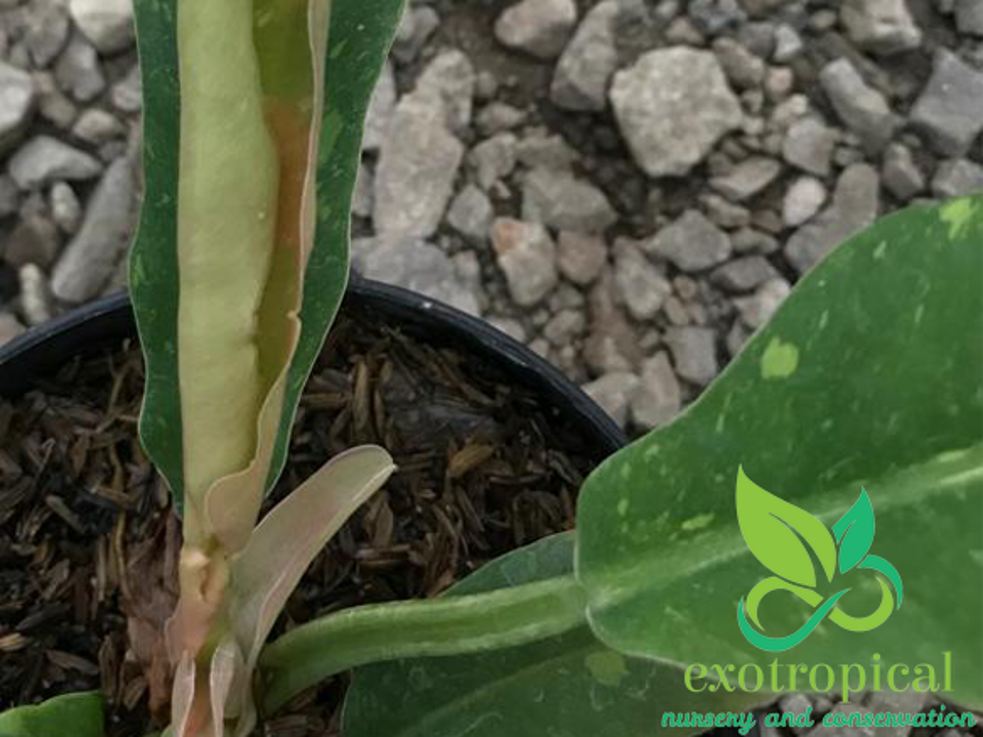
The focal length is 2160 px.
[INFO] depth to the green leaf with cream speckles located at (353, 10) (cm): 36.0
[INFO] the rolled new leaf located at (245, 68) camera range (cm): 30.1
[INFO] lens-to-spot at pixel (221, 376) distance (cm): 32.6
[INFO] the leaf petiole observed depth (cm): 34.0
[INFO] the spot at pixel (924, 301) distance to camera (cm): 30.5
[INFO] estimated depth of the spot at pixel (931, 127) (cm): 57.1
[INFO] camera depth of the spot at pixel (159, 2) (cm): 37.0
